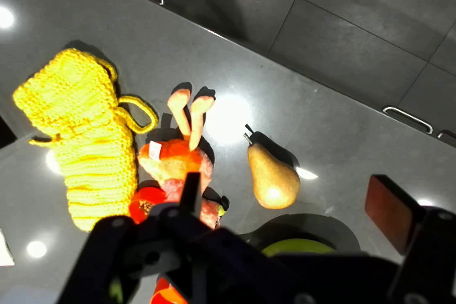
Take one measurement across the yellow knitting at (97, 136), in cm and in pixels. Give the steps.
Real size ≈ 22.8 cm
Endpoints: (54, 57), (132, 198)
Size in the image = √((132 - 54)² + (198 - 57)²) = 161 px
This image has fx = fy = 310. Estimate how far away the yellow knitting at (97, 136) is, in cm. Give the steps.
Depth = focal length · real size / size in the image = 310 · 22.8 / 161 = 43.9 cm
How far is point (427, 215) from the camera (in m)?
0.117
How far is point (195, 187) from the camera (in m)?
0.138
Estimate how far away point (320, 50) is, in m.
1.299
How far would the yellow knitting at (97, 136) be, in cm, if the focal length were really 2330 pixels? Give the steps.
Depth = focal length · real size / size in the image = 2330 · 22.8 / 161 = 330.0 cm
